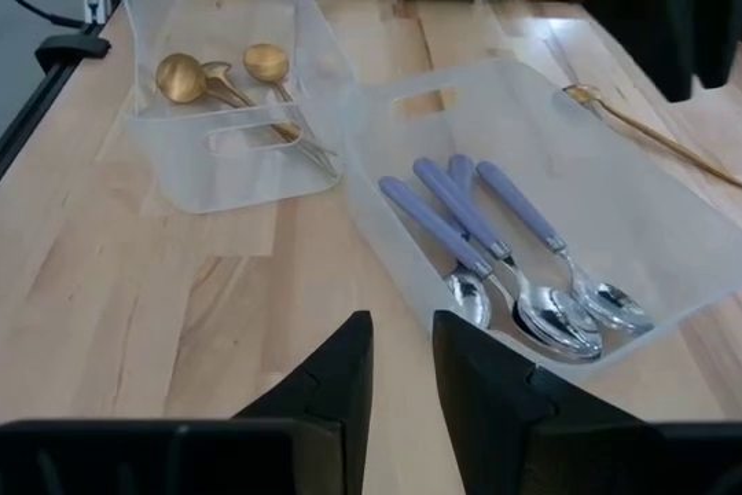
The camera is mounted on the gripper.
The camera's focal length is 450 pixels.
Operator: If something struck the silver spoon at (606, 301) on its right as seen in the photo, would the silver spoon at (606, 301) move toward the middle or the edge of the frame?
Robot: the middle
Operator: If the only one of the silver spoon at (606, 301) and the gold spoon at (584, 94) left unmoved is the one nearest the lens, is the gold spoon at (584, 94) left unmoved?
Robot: no
